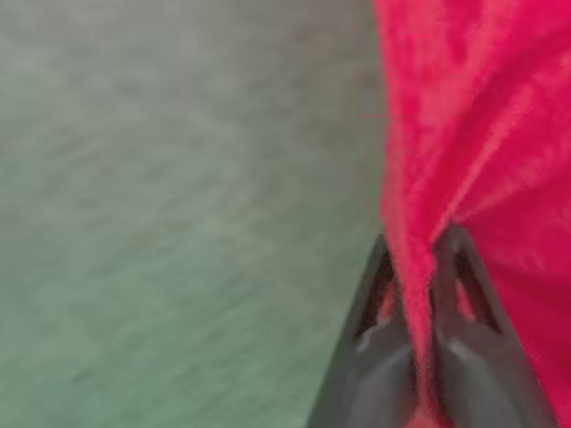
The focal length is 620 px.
> What is the distance between the camera and the surface at 122,112 (inches)?
4.3
> From where this photo was taken, how far away is the surface at 353,138 (inches)?
4.2
> In this photo, does the surface at 372,150 lie less than 2 inches from the point the shot was taken from?
no
> Looking at this photo, what's the depth of the surface at 53,220 (inches)?
4.4
> How far back from the lens is the surface at 331,49 (inches)?
4.2
> Guess how far the surface at 15,321 is from the lens. In inches, please.
4.4
